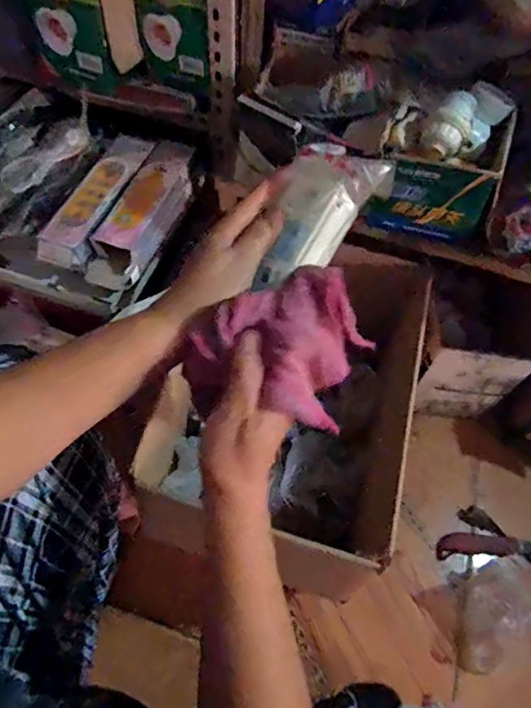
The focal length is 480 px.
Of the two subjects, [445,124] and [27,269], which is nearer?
[445,124]

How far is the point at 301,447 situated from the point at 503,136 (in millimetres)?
478

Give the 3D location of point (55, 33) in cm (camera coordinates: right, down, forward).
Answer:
(-26.6, -40.4, 60.7)

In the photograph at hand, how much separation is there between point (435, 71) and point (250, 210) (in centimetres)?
47.7

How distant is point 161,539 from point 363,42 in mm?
747

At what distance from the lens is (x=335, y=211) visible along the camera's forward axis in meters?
0.357

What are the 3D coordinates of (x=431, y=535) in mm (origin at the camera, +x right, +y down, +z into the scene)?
(262, 284, 760)

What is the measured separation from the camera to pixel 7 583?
363 mm

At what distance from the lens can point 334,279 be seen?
1.076ft

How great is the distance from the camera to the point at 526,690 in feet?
2.181

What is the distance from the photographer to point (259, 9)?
58.9 cm

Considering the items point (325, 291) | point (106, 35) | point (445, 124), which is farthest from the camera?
point (106, 35)

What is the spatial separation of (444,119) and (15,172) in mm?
535

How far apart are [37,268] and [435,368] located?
0.587m

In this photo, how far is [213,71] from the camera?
25.28 inches

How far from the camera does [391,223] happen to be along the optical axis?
0.615 meters

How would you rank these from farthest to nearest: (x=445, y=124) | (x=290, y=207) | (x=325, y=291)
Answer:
(x=445, y=124), (x=290, y=207), (x=325, y=291)

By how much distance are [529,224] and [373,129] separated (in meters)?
0.233

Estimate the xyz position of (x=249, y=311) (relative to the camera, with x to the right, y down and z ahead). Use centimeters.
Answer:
(-1.1, -2.8, 31.4)

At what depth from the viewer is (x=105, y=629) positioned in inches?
25.98

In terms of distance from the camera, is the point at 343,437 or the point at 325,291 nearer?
the point at 325,291

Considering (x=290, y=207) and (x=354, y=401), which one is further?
(x=354, y=401)

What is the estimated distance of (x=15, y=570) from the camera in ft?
1.195
